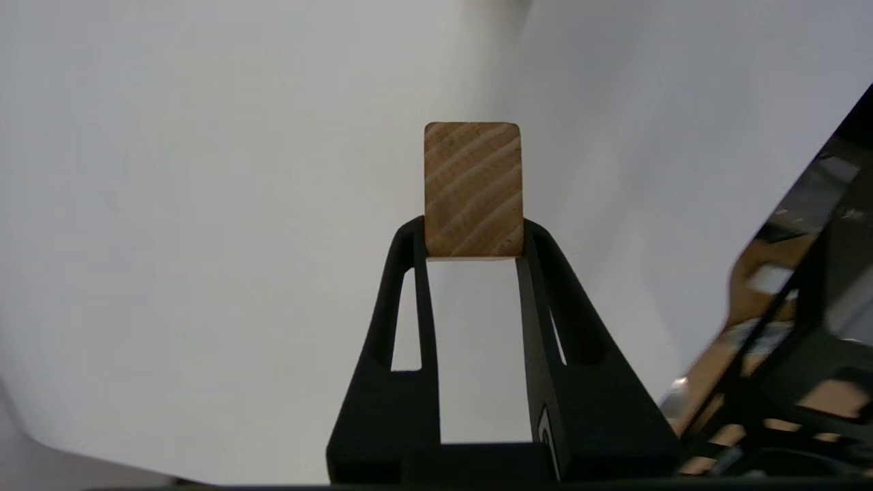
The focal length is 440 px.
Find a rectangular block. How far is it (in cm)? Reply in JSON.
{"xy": [474, 213], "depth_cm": 10.8}
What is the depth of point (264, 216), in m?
0.301
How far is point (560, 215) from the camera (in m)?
0.276
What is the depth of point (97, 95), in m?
0.266
